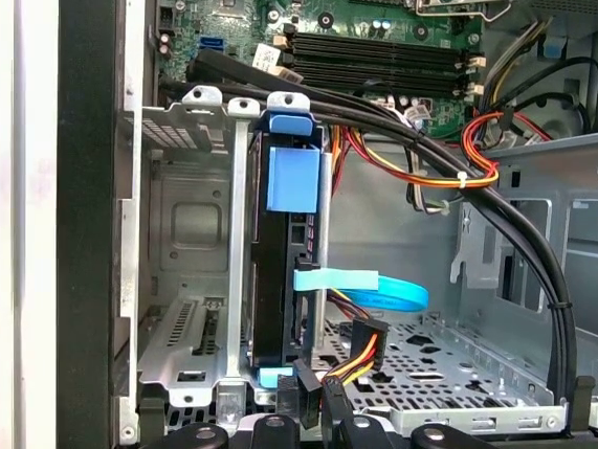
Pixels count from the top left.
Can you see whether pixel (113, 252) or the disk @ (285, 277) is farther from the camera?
the disk @ (285, 277)

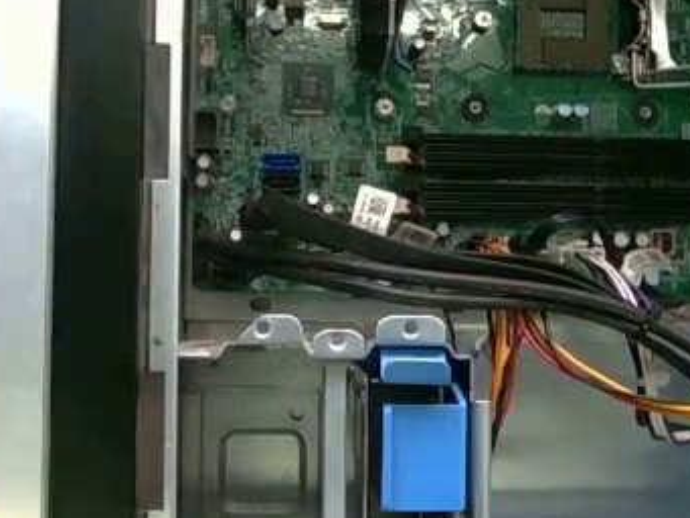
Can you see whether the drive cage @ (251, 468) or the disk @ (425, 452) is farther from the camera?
the drive cage

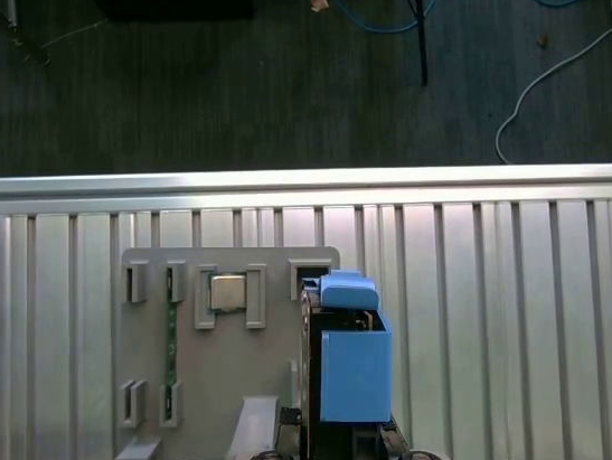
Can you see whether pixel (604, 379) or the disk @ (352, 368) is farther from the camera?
pixel (604, 379)

